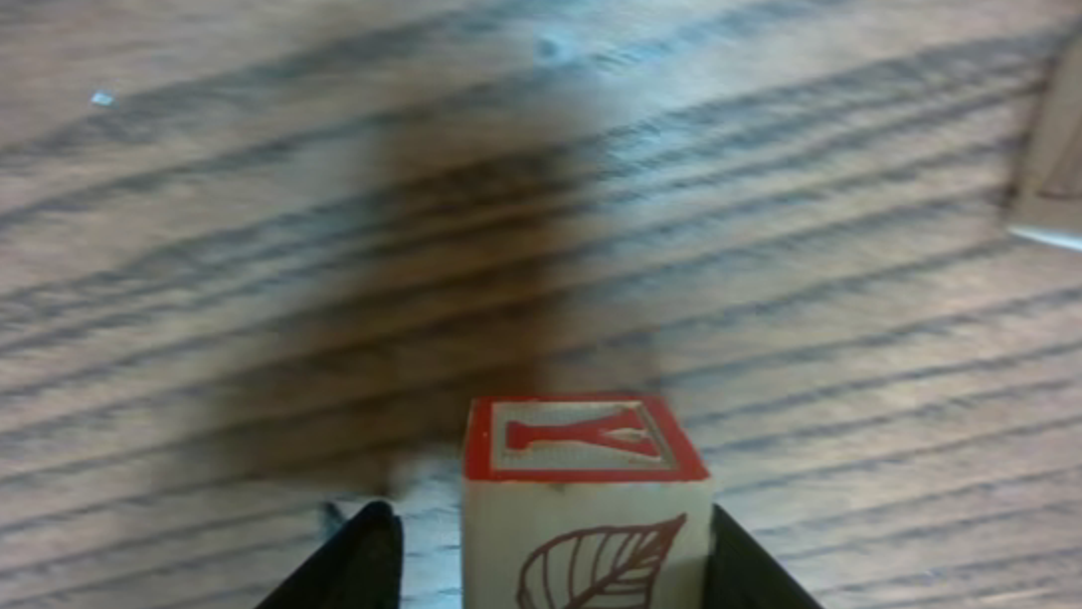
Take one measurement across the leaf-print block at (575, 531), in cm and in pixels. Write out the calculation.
True size ~ 2.9 cm
Edge pixels: (464, 531), (709, 531)
Size in the image = 709 - 464 = 245 px
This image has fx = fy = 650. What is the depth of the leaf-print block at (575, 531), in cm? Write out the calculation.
Distance from the camera = focal length * true size / size in the image = 650 * 2.9 / 245 = 7.7 cm
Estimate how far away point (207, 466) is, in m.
0.102
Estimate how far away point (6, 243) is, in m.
0.093
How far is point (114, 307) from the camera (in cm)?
9.6
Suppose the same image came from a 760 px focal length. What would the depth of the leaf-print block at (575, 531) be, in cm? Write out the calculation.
Distance from the camera = focal length * true size / size in the image = 760 * 2.9 / 245 = 9.0 cm
